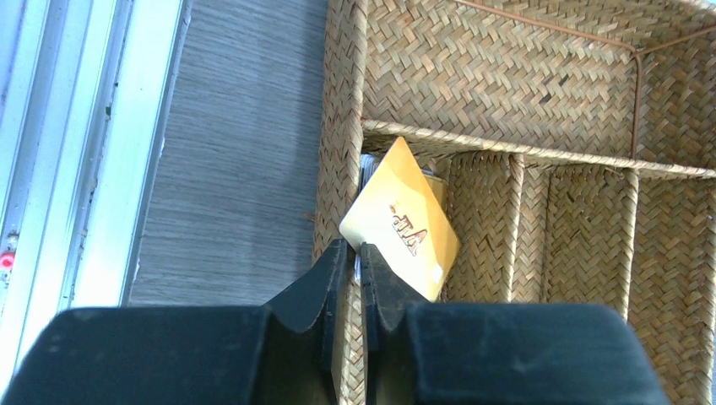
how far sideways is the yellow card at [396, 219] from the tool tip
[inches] Right by 0.8 in
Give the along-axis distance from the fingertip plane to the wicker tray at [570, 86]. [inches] Approx. 6.1 in
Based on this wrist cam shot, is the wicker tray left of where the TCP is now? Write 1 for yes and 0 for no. 0
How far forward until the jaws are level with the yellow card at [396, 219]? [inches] Approx. 0.7 in
